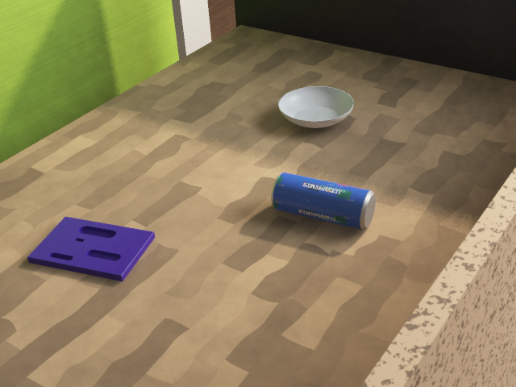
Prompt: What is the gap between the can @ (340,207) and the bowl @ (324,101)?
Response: Roughly 0.17 m.

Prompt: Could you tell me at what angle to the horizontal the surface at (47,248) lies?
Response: Roughly 0 deg.

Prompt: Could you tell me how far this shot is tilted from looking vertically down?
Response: Roughly 56 deg.

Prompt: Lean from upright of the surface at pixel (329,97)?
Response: Roughly 47 deg.

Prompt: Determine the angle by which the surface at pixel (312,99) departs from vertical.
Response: Roughly 51 deg.

